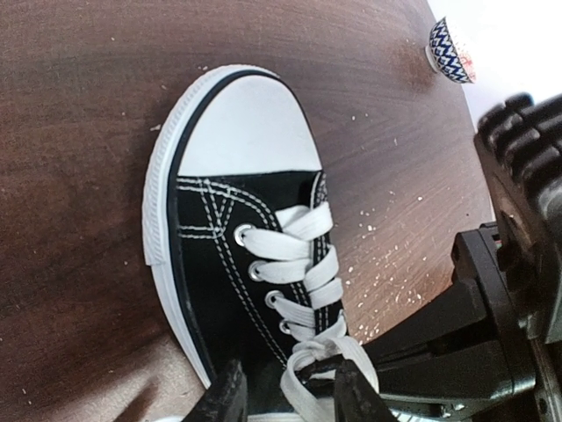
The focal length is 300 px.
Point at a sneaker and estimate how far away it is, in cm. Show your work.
Pixel: (241, 255)
Endpoints: (153, 275), (329, 230)
Apparent size = √((329 − 153)² + (275 − 230)²) = 182 px
True size ≈ 7.6 cm
Depth = focal length × true size ÷ apparent size = 300 × 7.6 ÷ 182 = 12.5 cm
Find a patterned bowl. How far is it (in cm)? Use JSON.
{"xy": [448, 53], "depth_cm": 33.2}
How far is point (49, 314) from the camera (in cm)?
9.2
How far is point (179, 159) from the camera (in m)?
0.106
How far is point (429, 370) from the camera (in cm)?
8.2
